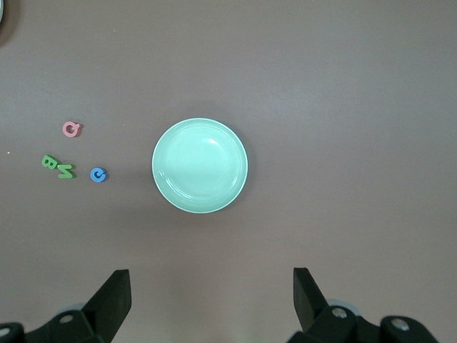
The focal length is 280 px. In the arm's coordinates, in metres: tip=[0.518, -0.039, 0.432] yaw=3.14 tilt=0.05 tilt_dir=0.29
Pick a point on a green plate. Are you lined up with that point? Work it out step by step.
Green plate: pixel (198, 156)
Where the gripper would land: (232, 174)
Offset right in the image ≈ -0.071 m
Offset up in the image ≈ 0.039 m
Image right, in the arm's axes = (cos(yaw), sin(yaw)) = (cos(3.14), sin(3.14)) = (-1.000, 0.002)
Image up, in the arm's axes = (-sin(yaw), cos(yaw)) = (-0.002, -1.000)
Move = offset right × image right + offset up × image up = -0.071 × (-1.000, 0.002) + 0.039 × (-0.002, -1.000) = (0.071, -0.039) m
Goal = tip + move = (0.518, -0.039) + (0.071, -0.039) = (0.589, -0.078) m
Length of the move = √(0.071² + (-0.039)²) = 0.081 m
Lined up (within 0.02 m)? 0.081 ≥ 0.02, so no
